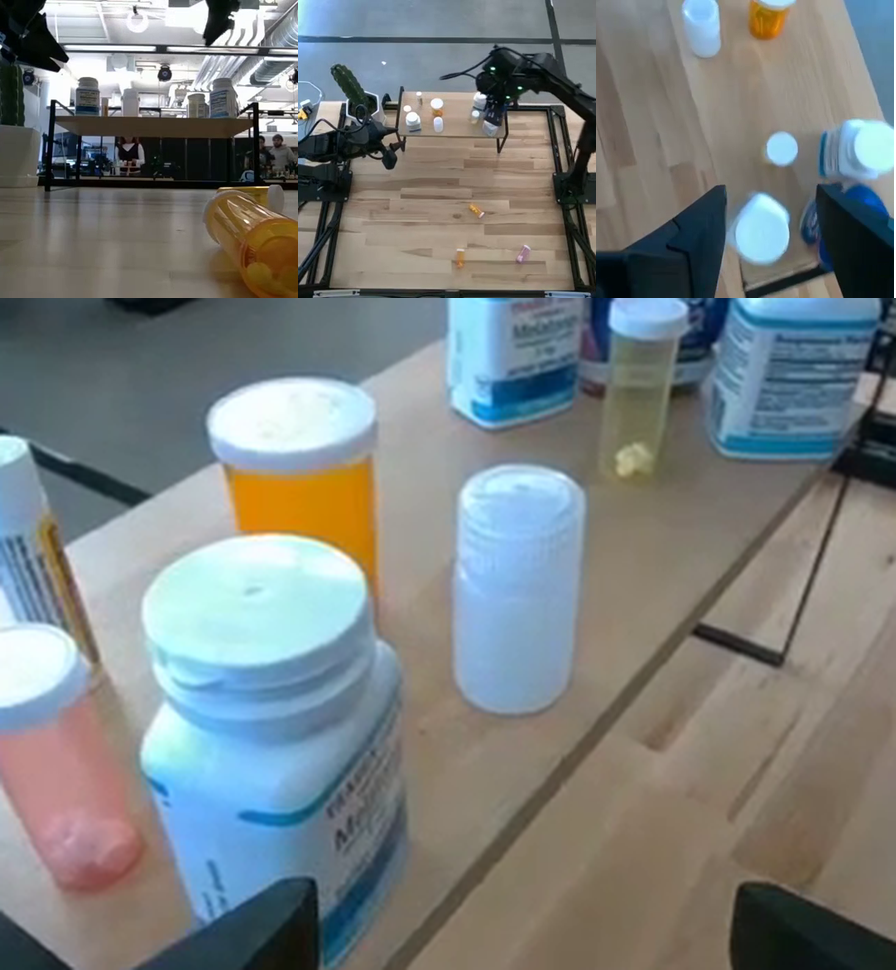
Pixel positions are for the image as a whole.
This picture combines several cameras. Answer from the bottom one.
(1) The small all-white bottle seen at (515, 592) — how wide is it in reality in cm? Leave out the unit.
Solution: 3.3
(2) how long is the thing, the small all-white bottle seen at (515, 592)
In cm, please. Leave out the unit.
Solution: 6.7
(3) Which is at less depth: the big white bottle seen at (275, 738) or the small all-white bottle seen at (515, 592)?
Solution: big white bottle
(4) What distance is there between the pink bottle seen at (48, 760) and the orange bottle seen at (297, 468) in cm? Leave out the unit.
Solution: 10.1
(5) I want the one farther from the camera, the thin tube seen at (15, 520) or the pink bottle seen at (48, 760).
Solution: thin tube
